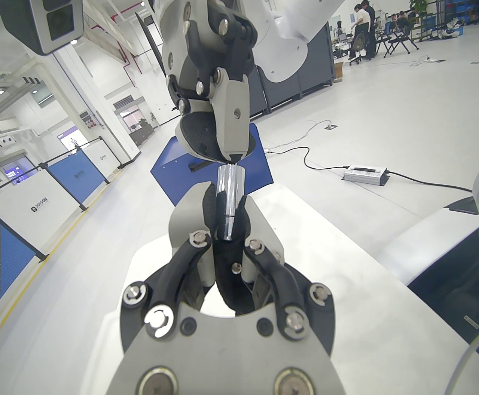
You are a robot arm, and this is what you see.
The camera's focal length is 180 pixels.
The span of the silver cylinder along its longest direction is 2.0 in.
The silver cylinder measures 0.6 in across.
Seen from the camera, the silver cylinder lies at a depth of 4.6 in.
